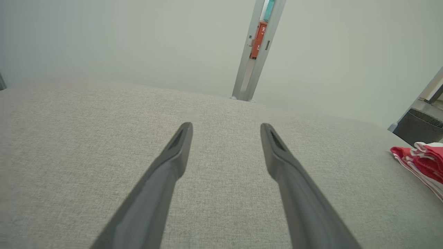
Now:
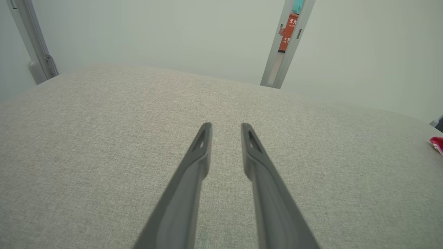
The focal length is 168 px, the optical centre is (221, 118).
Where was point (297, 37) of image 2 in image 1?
[265, 48]
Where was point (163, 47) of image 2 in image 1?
[128, 57]
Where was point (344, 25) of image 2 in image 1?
[308, 38]
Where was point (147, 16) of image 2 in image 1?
[108, 25]
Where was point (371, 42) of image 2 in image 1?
[334, 54]
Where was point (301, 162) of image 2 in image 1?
[266, 189]
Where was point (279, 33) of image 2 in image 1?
[248, 44]
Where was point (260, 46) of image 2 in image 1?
[230, 58]
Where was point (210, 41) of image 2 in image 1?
[178, 52]
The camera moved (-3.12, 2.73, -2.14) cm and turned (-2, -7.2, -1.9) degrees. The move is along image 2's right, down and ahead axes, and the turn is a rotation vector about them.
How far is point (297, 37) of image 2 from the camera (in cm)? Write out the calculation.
In image 1: (265, 48)
Lens distortion: small
Corrected for the turn = (265, 48) rotated by (2, 7.2, 1.9) degrees = (292, 40)
Shift in x = 292 - 297 = -5 px, too small to triangulate
Depth ≈ 65.1 cm
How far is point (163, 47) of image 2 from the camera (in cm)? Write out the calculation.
In image 1: (128, 57)
Lens distortion: small
Corrected for the turn = (128, 57) rotated by (2, 7.2, 1.9) degrees = (155, 51)
Shift in x = 155 - 163 = -8 px, too small to triangulate
Depth ≈ 70.0 cm
